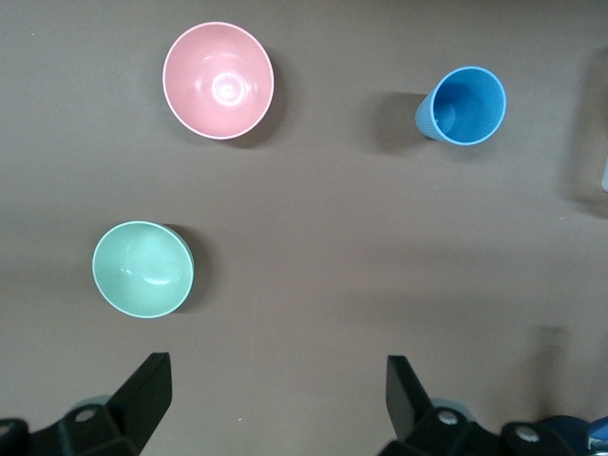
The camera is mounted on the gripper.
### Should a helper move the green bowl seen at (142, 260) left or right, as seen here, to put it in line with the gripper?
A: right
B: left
A

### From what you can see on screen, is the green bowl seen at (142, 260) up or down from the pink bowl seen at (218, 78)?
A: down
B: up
A

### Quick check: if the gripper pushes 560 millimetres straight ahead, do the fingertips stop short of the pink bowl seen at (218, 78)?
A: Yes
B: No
B

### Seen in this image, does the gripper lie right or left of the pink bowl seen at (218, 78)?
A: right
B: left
A

